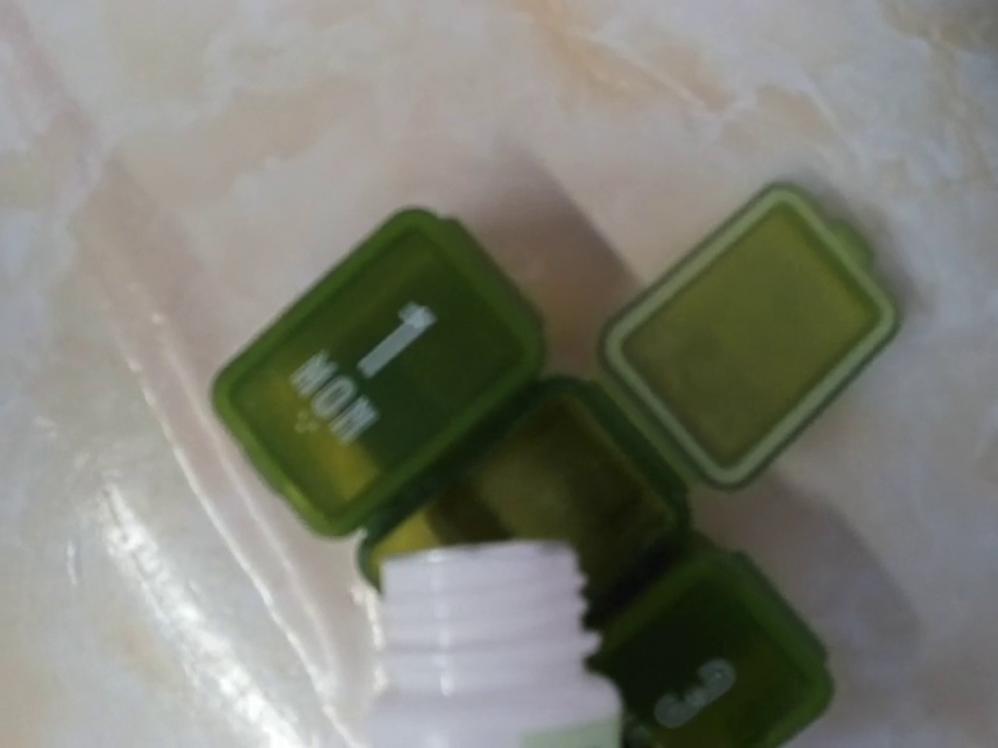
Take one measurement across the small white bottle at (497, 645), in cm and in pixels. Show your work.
Real span ~ 2.3 cm
Endpoints: (385, 645), (598, 645)
Apparent span = 598 - 385 = 213 px
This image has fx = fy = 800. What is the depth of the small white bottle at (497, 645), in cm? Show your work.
Distance from the camera = focal length * real span / apparent span = 800 * 2.3 / 213 = 8.6 cm
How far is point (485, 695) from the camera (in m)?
0.077
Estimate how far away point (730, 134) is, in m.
0.122
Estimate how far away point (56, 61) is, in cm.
13.4
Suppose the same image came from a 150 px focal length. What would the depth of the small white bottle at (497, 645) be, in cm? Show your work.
Distance from the camera = focal length * real span / apparent span = 150 * 2.3 / 213 = 1.6 cm
